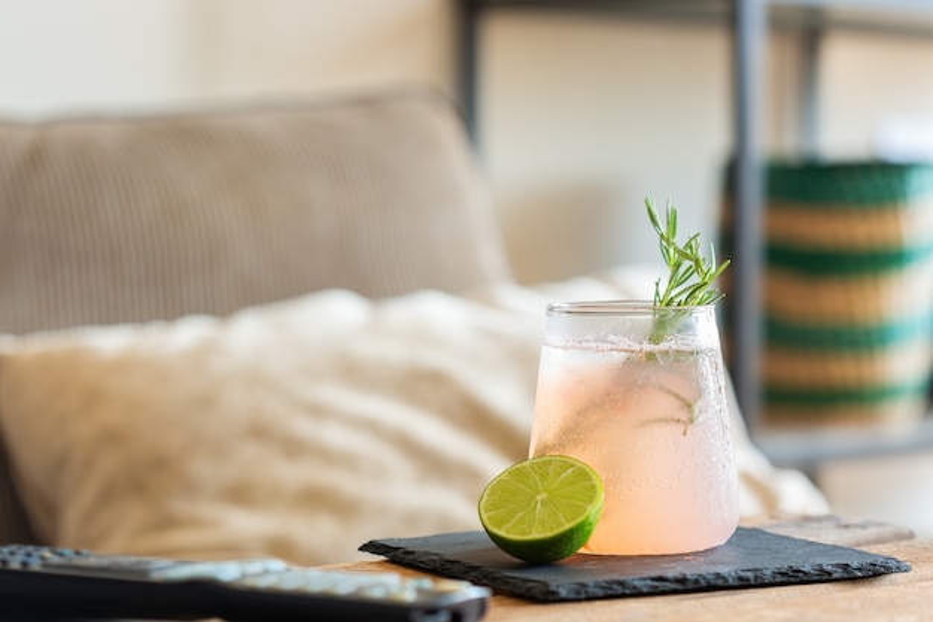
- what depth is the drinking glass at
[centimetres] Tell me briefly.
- 99.1 cm, roughly.
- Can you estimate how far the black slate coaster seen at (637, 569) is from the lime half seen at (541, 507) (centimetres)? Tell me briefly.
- 4.4 cm or so.
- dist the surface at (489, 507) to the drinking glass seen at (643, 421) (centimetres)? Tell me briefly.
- Around 7.0 cm, point to point.
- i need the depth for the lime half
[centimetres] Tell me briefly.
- 97.2 cm.
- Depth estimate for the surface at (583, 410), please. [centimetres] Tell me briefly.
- 99.8 cm or so.
